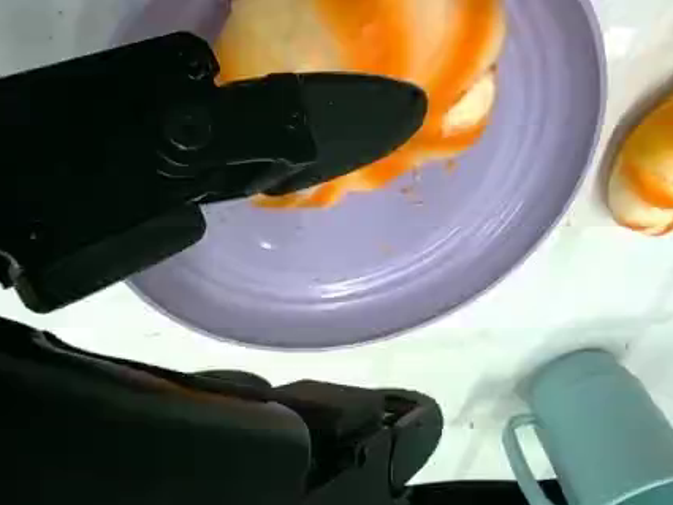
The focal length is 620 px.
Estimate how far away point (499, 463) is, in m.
0.476
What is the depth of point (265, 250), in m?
0.272
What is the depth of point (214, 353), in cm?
32.3
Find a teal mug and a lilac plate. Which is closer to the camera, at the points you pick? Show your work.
Teal mug: at (632, 478), depth: about 32.8 cm
Lilac plate: at (361, 269), depth: about 29.0 cm
Depths: 29.0 < 32.8
Closer: lilac plate
